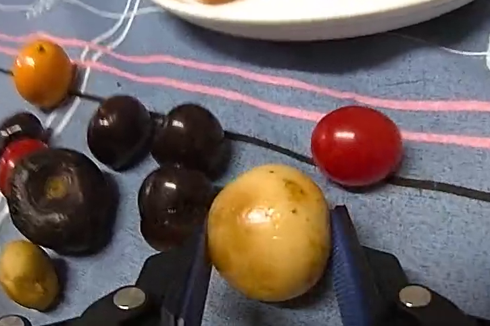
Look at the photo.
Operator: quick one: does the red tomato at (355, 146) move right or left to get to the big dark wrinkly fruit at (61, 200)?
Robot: left
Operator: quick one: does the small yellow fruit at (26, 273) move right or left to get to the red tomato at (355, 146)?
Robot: right
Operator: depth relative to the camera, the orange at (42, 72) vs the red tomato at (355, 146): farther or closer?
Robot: farther
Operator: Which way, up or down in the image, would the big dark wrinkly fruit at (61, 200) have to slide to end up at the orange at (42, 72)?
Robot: up
